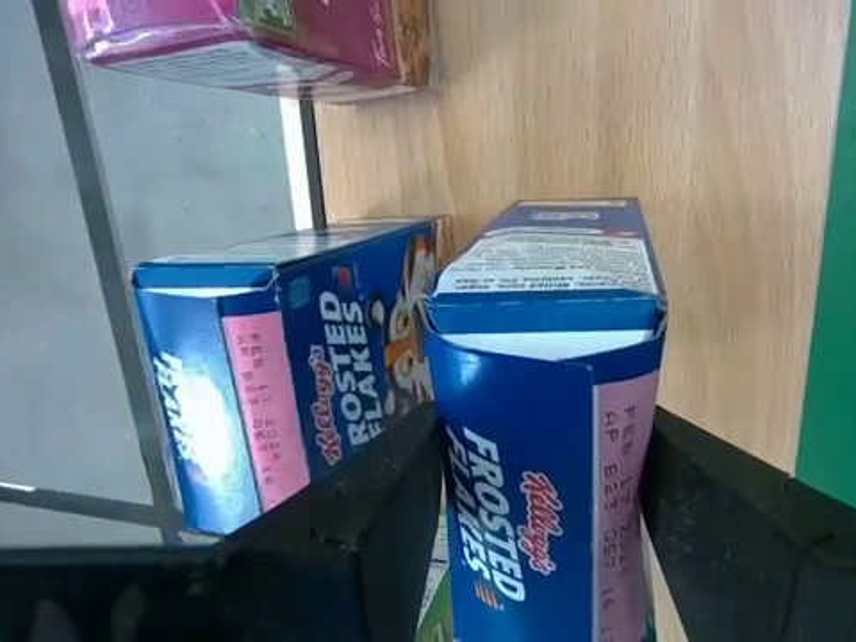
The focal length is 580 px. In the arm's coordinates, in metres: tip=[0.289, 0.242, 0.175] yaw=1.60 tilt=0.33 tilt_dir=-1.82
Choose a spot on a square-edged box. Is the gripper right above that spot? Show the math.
Square-edged box: at (546, 386)
Spot straight below the gripper: (539, 427)
Gap right in the image: about 0.005 m
Gap up in the image: about 0.017 m
Image right, in the arm's axes = (cos(yaw), sin(yaw)) = (cos(1.60), sin(1.60)) = (-0.029, 1.000)
Image up, in the arm's axes = (-sin(yaw), cos(yaw)) = (-1.000, -0.029)
Move = gap right * image right + gap up * image up = 0.005 * (-0.029, 1.000) + 0.017 * (-1.000, -0.029) = (-0.017, 0.005) m
New position = tip + move = (0.289, 0.242) + (-0.017, 0.005) = (0.272, 0.247) m
Distance to move = sqrt((-0.017)^2 + 0.005^2) = 0.018 m
Lined up (within 0.02 m)? 0.018 < 0.02, so yes
